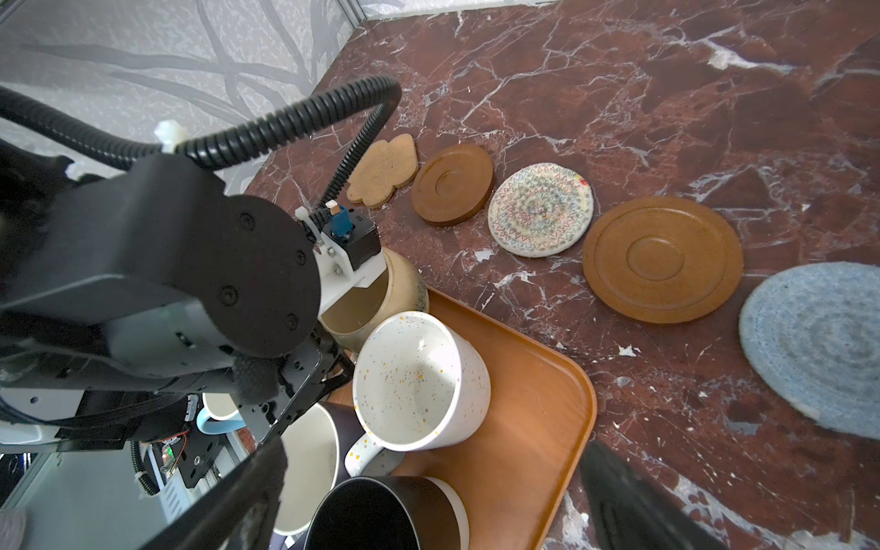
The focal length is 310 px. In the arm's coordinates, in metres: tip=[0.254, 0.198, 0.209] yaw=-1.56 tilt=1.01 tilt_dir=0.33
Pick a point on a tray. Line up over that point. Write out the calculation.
Tray: pixel (524, 429)
Going straight down, the gripper lands at: (530, 446)
Offset right in the image ≈ -0.004 m
Offset up in the image ≈ 0.012 m
Image right, in the arm's axes = (cos(yaw), sin(yaw)) = (cos(-1.56), sin(-1.56)) = (0.011, -1.000)
Image up, in the arm's axes = (-sin(yaw), cos(yaw)) = (1.000, 0.011)
Move = offset right * image right + offset up * image up = -0.004 * (0.011, -1.000) + 0.012 * (1.000, 0.011) = (0.012, 0.004) m
New position = tip + move = (0.254, 0.198) + (0.012, 0.004) = (0.266, 0.202) m
Distance to move = sqrt(0.012^2 + 0.004^2) = 0.013 m
Lined up already (within 0.02 m)? 0.013 < 0.02, so yes
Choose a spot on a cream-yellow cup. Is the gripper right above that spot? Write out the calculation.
Cream-yellow cup: pixel (395, 285)
Going straight down, the gripper lands at: (530, 446)
Offset right in the image ≈ -0.077 m
Offset up in the image ≈ 0.111 m
Image right, in the arm's axes = (cos(yaw), sin(yaw)) = (cos(-1.56), sin(-1.56)) = (0.011, -1.000)
Image up, in the arm's axes = (-sin(yaw), cos(yaw)) = (1.000, 0.011)
Move = offset right * image right + offset up * image up = -0.077 * (0.011, -1.000) + 0.111 * (1.000, 0.011) = (0.110, 0.078) m
New position = tip + move = (0.254, 0.198) + (0.110, 0.078) = (0.364, 0.276) m
Distance to move = sqrt(0.110^2 + 0.078^2) = 0.135 m
Lined up (within 0.02 m)? 0.135 >= 0.02, so no
